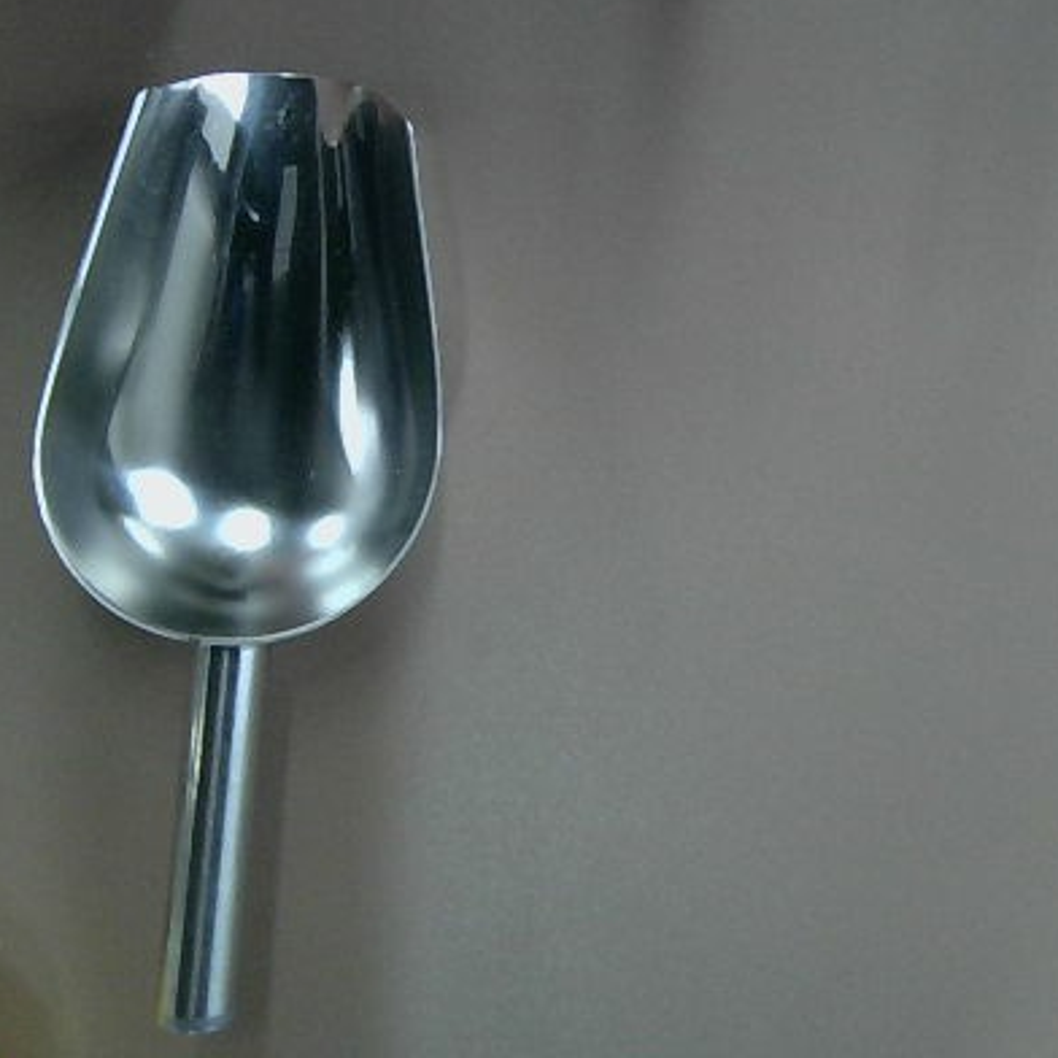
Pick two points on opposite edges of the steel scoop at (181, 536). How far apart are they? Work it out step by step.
Real size ~ 8.3 cm
Endpoints: (36, 496), (374, 589)
Size in pixels = sqrt((374 - 36)**2 + (589 - 496)**2) = 351 px
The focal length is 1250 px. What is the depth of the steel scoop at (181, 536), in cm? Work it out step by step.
Distance = focal length * real size / size in pixels = 1250 * 8.3 / 351 = 29.6 cm
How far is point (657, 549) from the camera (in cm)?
35.6
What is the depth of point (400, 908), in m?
0.361
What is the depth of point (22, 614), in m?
0.346
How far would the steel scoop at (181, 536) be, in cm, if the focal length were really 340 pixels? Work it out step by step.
Distance = focal length * real size / size in pixels = 340 * 8.3 / 351 = 8.0 cm
